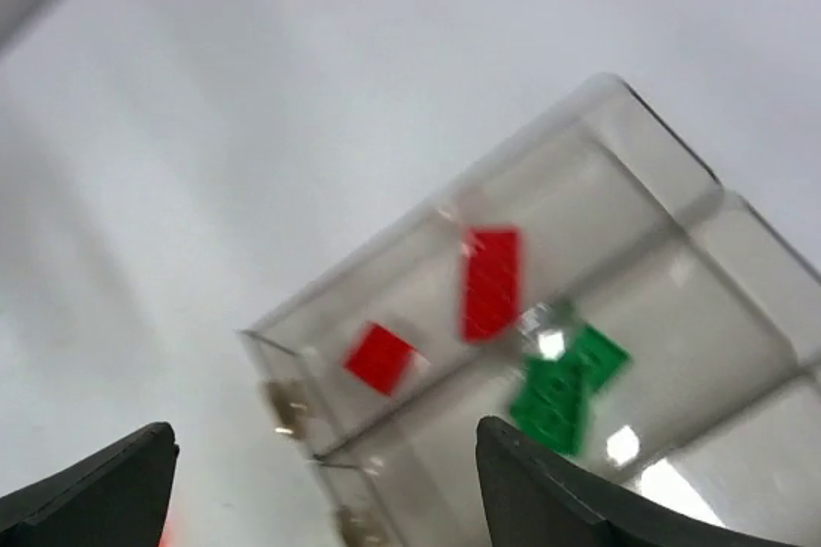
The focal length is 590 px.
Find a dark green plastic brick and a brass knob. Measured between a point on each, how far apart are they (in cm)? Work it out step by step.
Dark green plastic brick: pixel (603, 359), depth ≈ 30.2 cm
Brass knob: pixel (361, 531), depth ≈ 29.2 cm
Difference across the image ≈ 15.1 cm
Depth difference = 30.2 − 29.2 = 1.0 cm
Straight-line distance = √(difference across the image² + depth difference²) = √(15.1² + 1.0²) = 15.1 cm
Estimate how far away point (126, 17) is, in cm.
49.0
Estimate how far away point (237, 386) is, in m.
0.39
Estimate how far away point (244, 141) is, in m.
0.42
